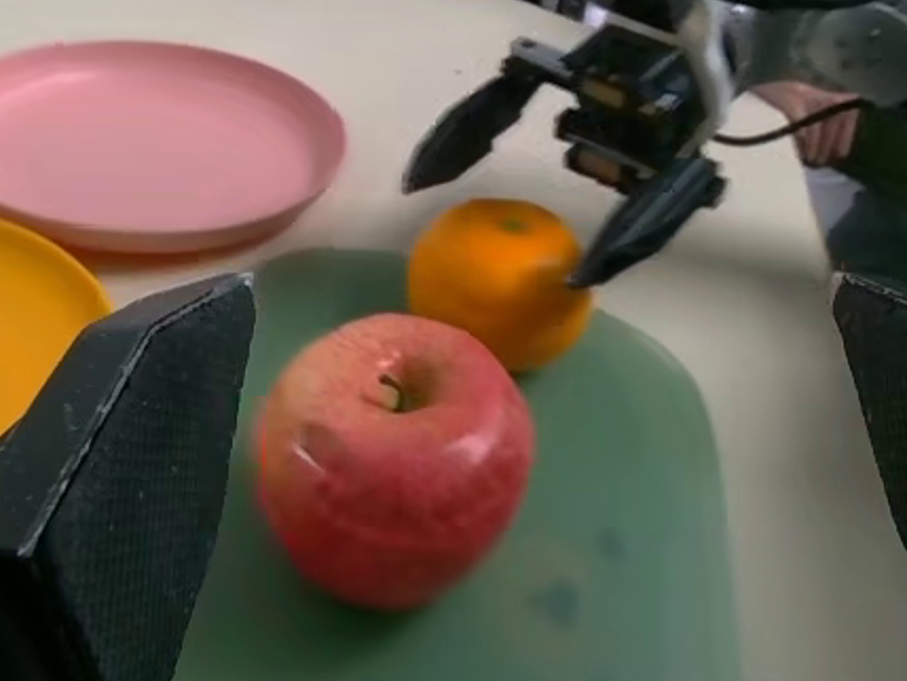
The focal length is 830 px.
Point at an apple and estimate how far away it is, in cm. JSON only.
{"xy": [392, 432], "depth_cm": 20.9}
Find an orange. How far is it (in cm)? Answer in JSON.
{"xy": [491, 267], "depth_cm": 30.4}
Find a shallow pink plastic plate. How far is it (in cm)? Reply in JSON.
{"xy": [127, 146], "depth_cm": 41.7}
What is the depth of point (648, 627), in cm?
24.7
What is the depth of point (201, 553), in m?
0.082
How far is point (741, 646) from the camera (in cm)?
24.8
